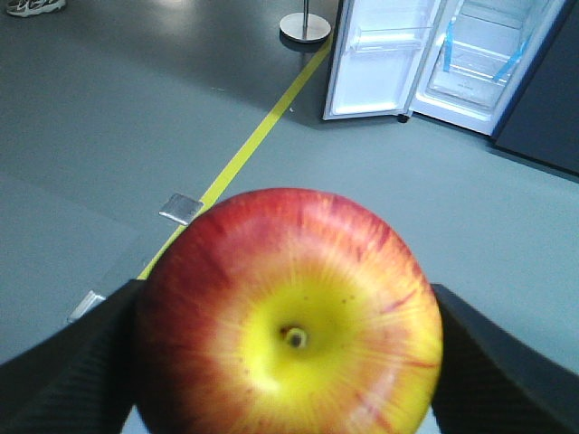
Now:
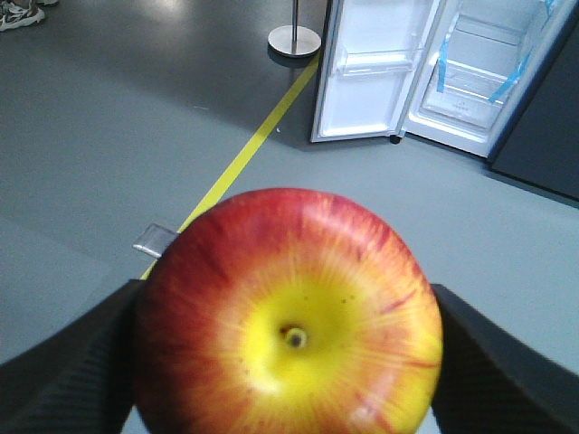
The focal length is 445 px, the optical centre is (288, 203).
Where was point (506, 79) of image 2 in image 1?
[509, 58]
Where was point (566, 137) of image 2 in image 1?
[566, 113]
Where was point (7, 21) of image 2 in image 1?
[30, 7]
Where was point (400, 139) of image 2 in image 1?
[407, 118]
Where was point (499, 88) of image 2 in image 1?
[503, 67]
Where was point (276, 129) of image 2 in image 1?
[289, 109]
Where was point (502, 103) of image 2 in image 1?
[505, 82]
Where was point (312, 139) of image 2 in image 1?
[324, 117]
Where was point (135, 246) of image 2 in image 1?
[161, 213]
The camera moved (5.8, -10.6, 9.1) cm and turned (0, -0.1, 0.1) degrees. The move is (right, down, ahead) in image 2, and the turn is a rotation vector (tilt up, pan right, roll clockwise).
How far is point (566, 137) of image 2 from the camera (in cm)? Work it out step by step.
Same point in image 1: (566, 113)
Lens distortion: small
With the camera's turn undone = (566, 113) rotated by (0, 0.1, -0.1) degrees = (567, 112)
Shift in y = 112 - 137 = -25 px
Pixels from centre = 112 - 203 = -91 px
Depth = (focal length * move down - pixels from centre * move ahead) / shift = (445 * (-10.6) - (-91) * 9.1) / (-25) = (-4717 - (-828.1)) / (-25) = -3888.9 / (-25) = 155.6 cm
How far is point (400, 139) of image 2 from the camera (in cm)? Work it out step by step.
Same point in image 1: (407, 118)
Lens distortion: small
With the camera's turn undone = (407, 118) rotated by (0, 0.1, -0.1) degrees = (408, 118)
Shift in y = 118 - 139 = -21 px
Pixels from centre = 118 - 203 = -85 px
Depth = (focal length * move down - pixels from centre * move ahead) / shift = (445 * (-10.6) - (-85) * 9.1) / (-21) = (-4717 - (-773.5)) / (-21) = -3943.5 / (-21) = 187.8 cm
